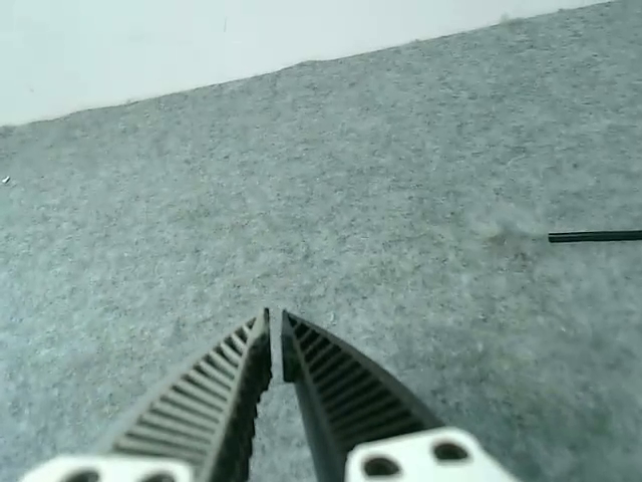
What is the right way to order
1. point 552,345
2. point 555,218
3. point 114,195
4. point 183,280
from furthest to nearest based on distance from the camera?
point 114,195 → point 183,280 → point 555,218 → point 552,345

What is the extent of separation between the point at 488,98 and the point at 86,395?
337 mm

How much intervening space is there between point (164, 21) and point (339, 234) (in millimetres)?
290

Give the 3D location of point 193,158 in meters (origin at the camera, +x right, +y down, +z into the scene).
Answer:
(-0.108, -0.072, 0.390)

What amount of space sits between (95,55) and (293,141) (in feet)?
0.797

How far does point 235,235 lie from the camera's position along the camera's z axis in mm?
315

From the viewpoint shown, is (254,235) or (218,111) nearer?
(254,235)

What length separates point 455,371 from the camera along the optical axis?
0.710 ft

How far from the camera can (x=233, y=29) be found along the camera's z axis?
16.88 inches

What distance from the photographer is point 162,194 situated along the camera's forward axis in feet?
1.203

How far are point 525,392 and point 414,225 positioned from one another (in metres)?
0.115

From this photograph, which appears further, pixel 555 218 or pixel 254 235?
pixel 254 235

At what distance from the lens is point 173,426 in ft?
0.273

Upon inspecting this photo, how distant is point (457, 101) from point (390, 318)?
196 millimetres

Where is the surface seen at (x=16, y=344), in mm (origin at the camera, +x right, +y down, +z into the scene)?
(-199, 68, 298)

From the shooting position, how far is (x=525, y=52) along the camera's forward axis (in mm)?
370

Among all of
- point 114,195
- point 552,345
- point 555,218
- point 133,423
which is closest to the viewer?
point 133,423

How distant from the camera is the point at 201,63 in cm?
45.4

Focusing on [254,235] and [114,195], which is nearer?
[254,235]

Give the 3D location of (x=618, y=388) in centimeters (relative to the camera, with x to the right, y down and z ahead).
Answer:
(12.9, 6.3, 19.4)

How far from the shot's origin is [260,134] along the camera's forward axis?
0.388 m

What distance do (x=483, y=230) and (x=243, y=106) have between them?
0.849 feet

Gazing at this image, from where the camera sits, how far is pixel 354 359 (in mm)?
103
